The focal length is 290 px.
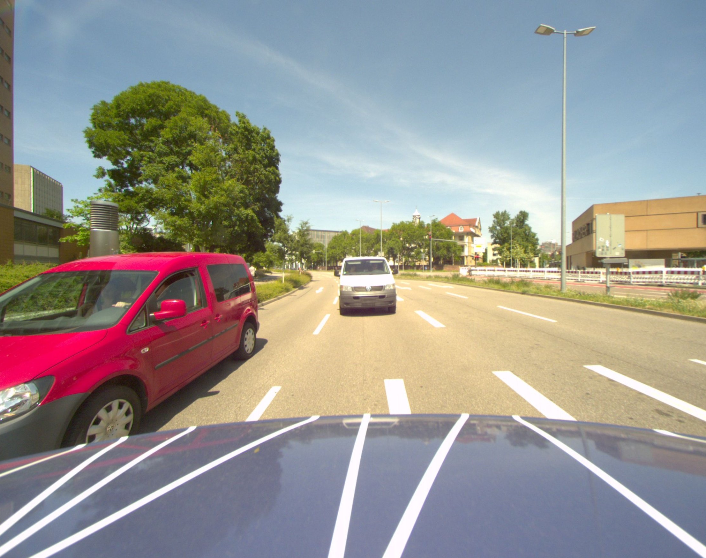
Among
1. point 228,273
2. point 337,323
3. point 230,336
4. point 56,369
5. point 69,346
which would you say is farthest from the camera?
point 337,323

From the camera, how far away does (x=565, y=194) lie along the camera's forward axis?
41.2 feet

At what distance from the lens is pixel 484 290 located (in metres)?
17.6

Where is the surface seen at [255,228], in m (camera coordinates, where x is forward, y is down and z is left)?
(27.93, -4.84, 9.15)

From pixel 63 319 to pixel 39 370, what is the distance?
182cm

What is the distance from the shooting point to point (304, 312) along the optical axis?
36.4 feet

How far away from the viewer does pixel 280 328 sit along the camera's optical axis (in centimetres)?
834

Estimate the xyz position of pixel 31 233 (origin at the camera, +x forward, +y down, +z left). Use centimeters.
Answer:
(2028, -303, 2125)

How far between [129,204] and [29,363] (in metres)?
34.1

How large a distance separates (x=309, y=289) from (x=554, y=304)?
16.6 meters

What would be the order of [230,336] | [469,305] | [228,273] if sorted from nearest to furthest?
1. [230,336]
2. [228,273]
3. [469,305]

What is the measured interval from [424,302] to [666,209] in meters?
29.6

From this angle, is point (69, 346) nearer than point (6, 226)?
Yes

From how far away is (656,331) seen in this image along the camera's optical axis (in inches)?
250

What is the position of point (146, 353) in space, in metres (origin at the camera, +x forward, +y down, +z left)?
(2.89, 0.71, 1.96)

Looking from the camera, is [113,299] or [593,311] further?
[593,311]

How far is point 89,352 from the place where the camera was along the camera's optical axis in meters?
2.53

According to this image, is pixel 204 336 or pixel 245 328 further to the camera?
pixel 245 328

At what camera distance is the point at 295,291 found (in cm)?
1991

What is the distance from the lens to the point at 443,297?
14590mm

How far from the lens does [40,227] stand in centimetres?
2121

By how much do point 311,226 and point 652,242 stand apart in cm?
3356

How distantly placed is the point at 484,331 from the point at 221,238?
8247 mm
